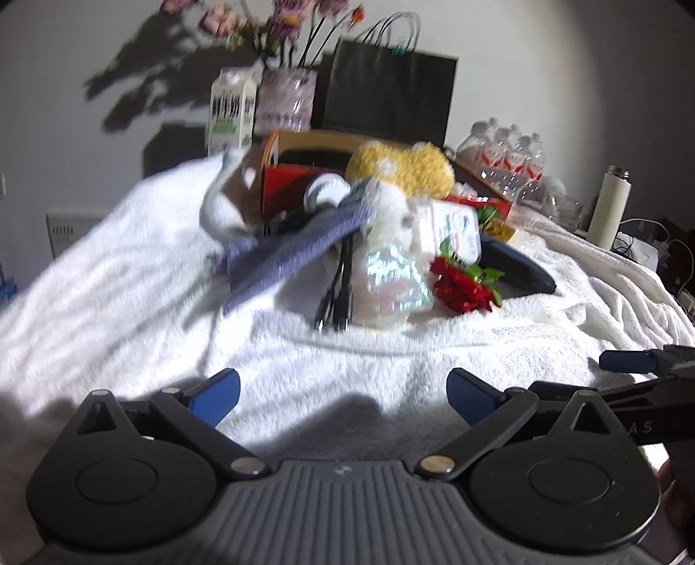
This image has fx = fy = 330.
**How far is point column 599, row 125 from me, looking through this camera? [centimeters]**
approx. 62 centimeters

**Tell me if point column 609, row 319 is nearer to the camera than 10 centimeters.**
no

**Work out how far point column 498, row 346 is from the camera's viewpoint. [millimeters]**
approx. 222 millimeters

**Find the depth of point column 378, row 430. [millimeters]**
approx. 158 millimeters

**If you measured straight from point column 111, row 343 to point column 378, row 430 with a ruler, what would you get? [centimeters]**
approx. 17 centimeters

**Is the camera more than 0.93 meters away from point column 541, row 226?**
no

